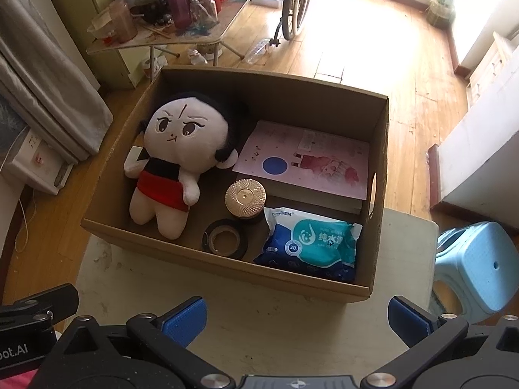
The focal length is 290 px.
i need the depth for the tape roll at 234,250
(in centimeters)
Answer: About 38.2 cm
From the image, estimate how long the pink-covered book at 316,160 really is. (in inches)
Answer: About 7.4 in
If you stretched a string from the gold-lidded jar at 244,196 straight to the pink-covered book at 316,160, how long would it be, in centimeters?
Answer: About 11.9 cm
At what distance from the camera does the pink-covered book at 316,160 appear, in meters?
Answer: About 0.408 m
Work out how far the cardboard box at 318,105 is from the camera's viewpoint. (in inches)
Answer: About 15.5 in
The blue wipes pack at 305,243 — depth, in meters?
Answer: About 0.346 m
